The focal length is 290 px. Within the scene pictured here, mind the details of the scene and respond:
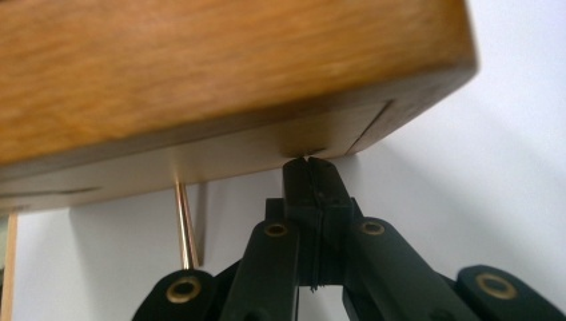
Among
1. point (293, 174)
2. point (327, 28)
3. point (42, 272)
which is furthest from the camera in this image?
point (42, 272)

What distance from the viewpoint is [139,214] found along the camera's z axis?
0.527 ft

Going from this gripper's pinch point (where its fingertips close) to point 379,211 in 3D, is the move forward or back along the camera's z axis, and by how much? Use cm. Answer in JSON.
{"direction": "forward", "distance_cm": 2.2}

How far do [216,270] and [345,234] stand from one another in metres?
0.088

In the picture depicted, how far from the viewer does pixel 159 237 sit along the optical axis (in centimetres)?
15.2

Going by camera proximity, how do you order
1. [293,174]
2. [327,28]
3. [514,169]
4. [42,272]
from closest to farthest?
[327,28] → [293,174] → [514,169] → [42,272]

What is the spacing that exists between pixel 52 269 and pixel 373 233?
0.175 meters

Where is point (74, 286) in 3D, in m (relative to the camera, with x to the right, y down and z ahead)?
(-0.108, 0.065, 0.149)

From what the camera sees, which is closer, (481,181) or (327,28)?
(327,28)

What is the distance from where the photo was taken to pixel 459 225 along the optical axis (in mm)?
125

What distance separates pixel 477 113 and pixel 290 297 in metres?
0.144

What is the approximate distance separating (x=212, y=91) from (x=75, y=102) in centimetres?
2.9

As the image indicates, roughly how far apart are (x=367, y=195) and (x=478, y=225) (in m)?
0.047

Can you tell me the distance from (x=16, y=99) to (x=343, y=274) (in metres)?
0.085

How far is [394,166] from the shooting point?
14.3 cm

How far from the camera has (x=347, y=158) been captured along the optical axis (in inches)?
5.92

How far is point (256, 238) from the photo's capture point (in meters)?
0.068

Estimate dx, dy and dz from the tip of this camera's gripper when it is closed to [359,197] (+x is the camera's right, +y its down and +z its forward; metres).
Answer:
(0.028, 0.011, 0.027)

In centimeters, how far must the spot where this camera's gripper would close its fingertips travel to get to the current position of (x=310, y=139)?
3.5

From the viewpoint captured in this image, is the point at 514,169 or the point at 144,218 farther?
the point at 144,218

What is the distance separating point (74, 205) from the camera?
0.165 metres

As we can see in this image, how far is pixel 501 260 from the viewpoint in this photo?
0.380ft

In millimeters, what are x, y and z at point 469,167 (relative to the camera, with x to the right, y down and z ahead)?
(87, 4, 135)

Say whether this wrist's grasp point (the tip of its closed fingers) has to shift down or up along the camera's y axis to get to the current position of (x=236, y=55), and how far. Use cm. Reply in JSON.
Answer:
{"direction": "up", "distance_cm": 2.7}

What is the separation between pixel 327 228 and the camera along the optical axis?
76mm

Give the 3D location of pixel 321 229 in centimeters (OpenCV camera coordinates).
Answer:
(1.0, 1.8, 7.6)

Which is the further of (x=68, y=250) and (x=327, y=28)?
(x=68, y=250)
